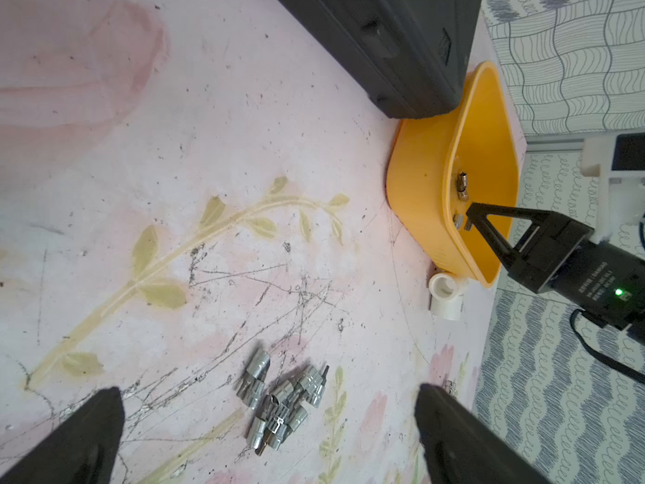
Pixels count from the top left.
distance from the surface at [448, 446] to the surface at [372, 204] (cm): 25
estimated depth of the surface at [448, 446] (cm): 9
shallower of the surface at [633, 95] and the surface at [162, 465]: surface at [162, 465]
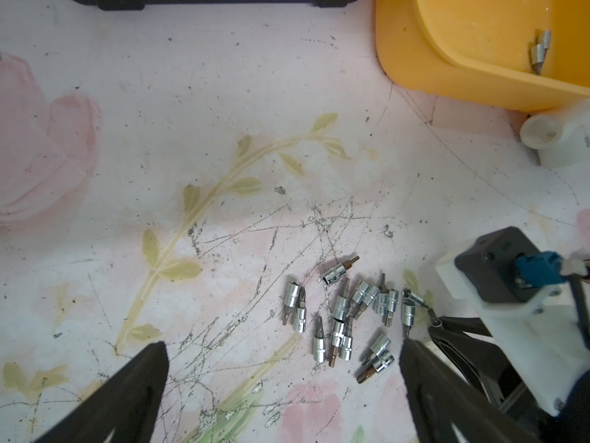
distance from the surface at [421, 150] to the surface at [247, 273] (cm): 20
estimated depth of the surface at [421, 150] (cm): 25
shallower of the surface at [259, 110] and the surface at [523, 139]: surface at [259, 110]
